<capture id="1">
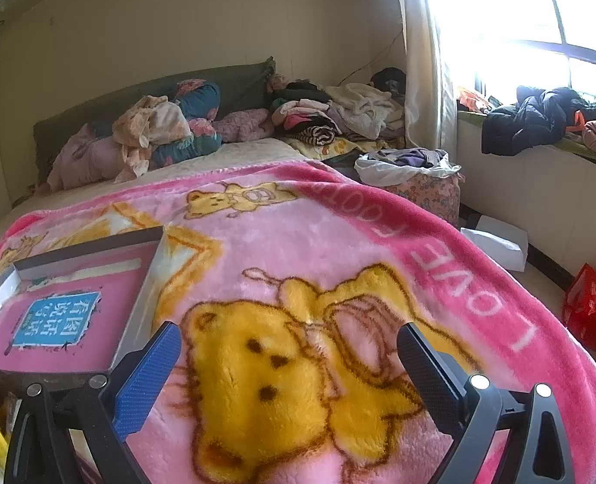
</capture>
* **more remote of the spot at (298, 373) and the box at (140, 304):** box at (140, 304)
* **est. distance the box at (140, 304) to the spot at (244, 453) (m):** 0.15
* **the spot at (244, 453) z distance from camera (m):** 0.11
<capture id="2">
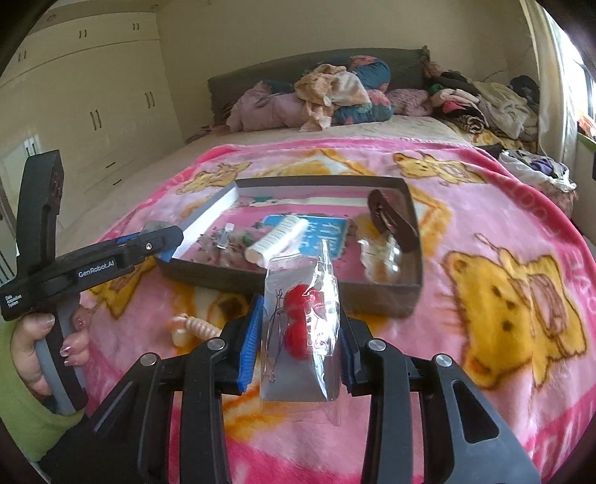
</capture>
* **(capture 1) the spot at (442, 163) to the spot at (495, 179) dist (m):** 0.38
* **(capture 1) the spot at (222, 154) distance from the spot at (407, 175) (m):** 0.84
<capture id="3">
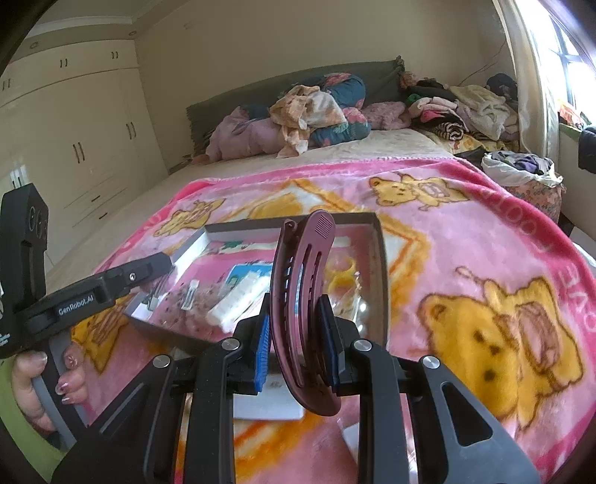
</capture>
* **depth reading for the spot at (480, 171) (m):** 0.45
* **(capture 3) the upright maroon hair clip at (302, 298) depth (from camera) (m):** 0.10
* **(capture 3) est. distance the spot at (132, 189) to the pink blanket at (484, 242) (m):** 2.93
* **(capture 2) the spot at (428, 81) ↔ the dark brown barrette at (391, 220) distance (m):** 1.84
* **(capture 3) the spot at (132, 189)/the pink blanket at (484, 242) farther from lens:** spot at (132, 189)
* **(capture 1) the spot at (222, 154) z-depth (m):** 1.13
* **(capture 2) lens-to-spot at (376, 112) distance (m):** 1.00
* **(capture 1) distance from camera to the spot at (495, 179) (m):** 1.13
